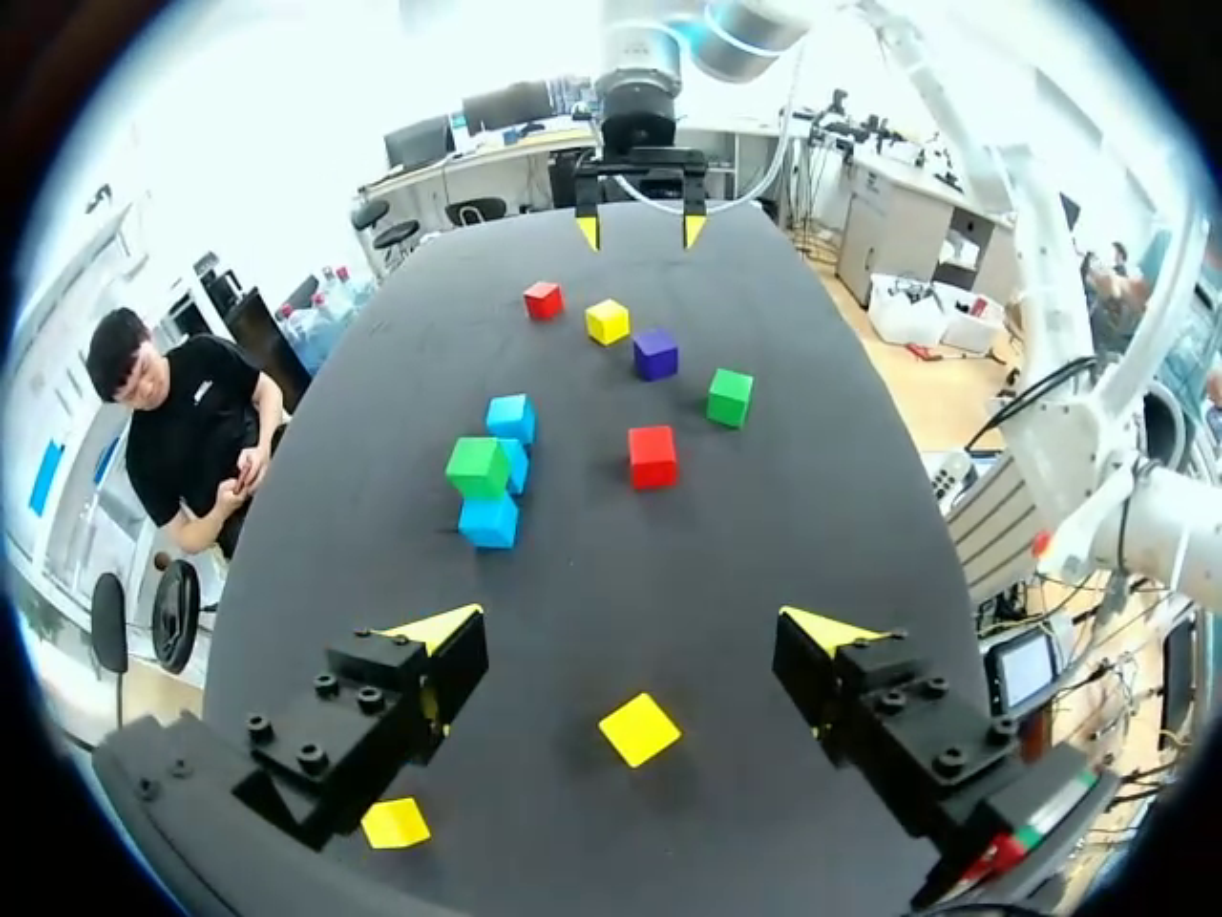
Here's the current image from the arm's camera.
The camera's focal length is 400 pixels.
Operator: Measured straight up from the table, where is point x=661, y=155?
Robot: about 0.168 metres
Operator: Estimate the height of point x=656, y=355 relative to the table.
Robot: about 0.027 metres
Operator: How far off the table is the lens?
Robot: about 0.243 metres
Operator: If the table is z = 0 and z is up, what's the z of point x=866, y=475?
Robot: about 0.000 metres
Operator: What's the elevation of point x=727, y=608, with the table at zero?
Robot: about 0.000 metres
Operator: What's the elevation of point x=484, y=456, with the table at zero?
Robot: about 0.058 metres
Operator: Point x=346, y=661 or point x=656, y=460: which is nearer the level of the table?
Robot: point x=656, y=460
